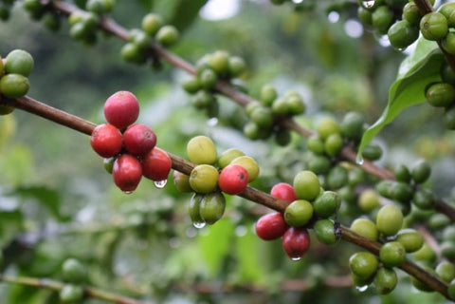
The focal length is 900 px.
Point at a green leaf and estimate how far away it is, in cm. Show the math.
Location: (408, 85)
Edge pixels: (357, 157), (437, 46)
Size in the image = √((437 − 357)² + (157 − 46)²) = 137 px
True size ≈ 6.4 cm
Depth = focal length × true size / size in the image = 900 × 6.4 / 137 = 42.0 cm
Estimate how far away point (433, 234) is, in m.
0.533
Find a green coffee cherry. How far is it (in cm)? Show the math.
Location: (389, 219)
Edge pixels: (387, 235), (391, 204)
Size in the image = √((391 − 387)² + (235 − 204)²) = 31 px
True size ≈ 1.4 cm
Depth = focal length × true size / size in the image = 900 × 1.4 / 31 = 40.6 cm
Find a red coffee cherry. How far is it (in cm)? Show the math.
Location: (127, 173)
Edge pixels: (126, 154), (127, 192)
Size in the image = √((127 − 126)² + (192 − 154)²) = 38 px
True size ≈ 1.5 cm
Depth = focal length × true size / size in the image = 900 × 1.5 / 38 = 35.5 cm
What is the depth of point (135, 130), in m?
0.350
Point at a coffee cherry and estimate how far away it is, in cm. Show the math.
Location: (121, 109)
Edge pixels: (115, 125), (128, 91)
Size in the image = √((128 − 115)² + (125 − 91)²) = 36 px
True size ≈ 1.4 cm
Depth = focal length × true size / size in the image = 900 × 1.4 / 36 = 35.0 cm
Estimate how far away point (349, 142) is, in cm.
50.5
